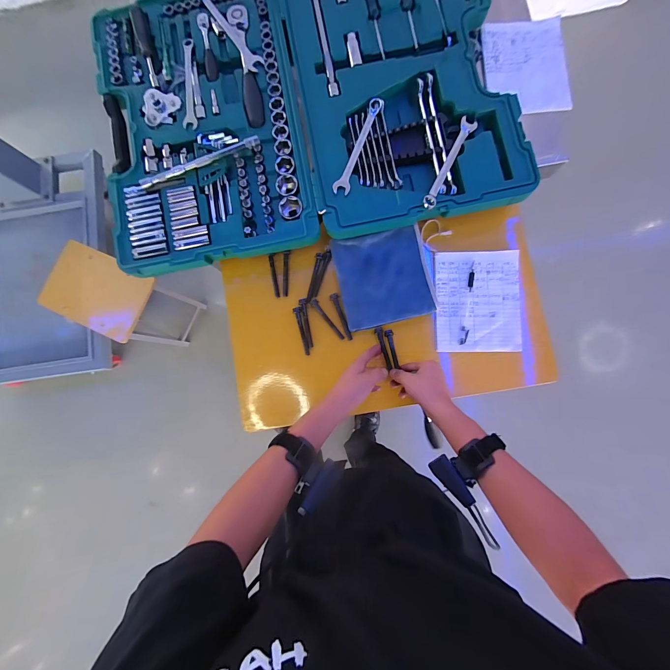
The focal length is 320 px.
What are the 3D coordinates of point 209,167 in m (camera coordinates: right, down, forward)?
(-0.228, -0.304, 0.579)

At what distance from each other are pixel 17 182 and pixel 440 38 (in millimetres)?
1544

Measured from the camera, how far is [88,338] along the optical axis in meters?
1.25

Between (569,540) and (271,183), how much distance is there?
67.1 cm

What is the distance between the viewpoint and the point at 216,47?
0.61 metres

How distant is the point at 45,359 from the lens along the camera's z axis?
1.42 meters

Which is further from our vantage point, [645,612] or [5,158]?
[5,158]

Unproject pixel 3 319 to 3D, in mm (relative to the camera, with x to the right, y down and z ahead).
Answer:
(-1400, -68, 1349)

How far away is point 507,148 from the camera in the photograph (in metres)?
0.55

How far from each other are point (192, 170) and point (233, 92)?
0.576ft

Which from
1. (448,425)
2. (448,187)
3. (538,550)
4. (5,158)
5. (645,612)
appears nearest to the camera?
(645,612)

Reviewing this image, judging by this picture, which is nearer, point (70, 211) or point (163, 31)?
point (163, 31)

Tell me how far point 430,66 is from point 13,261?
1.70 meters

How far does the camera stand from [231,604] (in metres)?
0.29

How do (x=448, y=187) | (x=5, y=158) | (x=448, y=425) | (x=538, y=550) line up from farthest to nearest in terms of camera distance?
(x=5, y=158) → (x=448, y=187) → (x=448, y=425) → (x=538, y=550)

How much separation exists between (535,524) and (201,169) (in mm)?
728

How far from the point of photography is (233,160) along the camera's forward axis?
1.922 feet

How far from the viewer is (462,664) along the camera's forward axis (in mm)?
234

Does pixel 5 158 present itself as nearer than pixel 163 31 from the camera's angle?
No

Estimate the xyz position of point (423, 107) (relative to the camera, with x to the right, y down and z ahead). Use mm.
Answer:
(162, -417, 587)

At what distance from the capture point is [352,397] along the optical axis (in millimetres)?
481

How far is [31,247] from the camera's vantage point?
134.5 cm

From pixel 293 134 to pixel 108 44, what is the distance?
16.48 inches
